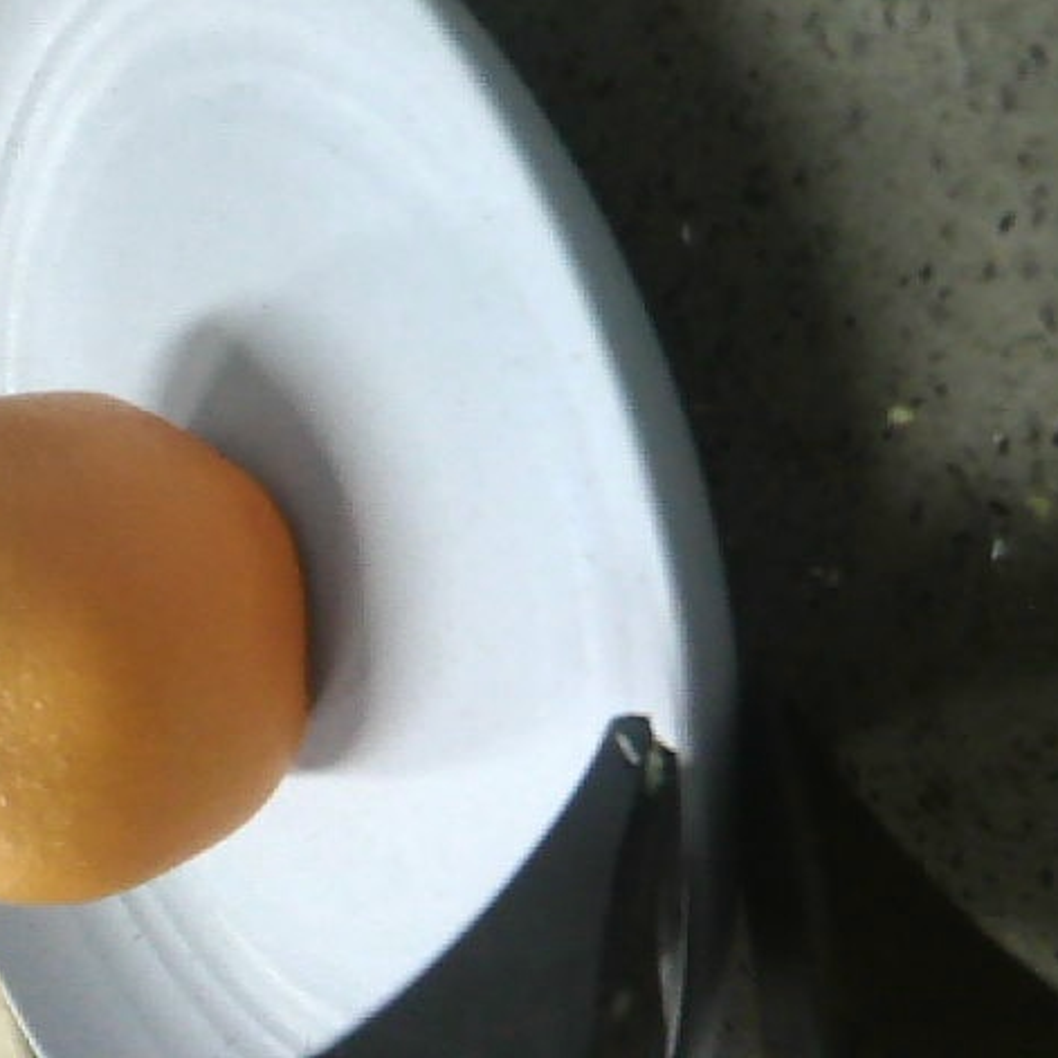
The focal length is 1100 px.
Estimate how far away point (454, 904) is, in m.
0.160
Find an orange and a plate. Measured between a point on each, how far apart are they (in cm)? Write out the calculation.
Orange: pixel (142, 704), depth ≈ 13.8 cm
Plate: pixel (281, 216), depth ≈ 15.2 cm
Difference in the image plane ≈ 6.5 cm
Depth difference = 15.2 - 13.8 = 1.4 cm
Total distance = √(difference in the image plane² + depth difference²) = √(6.5² + 1.4²) = 6.6 cm
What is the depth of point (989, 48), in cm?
10.4
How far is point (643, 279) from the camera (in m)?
0.132
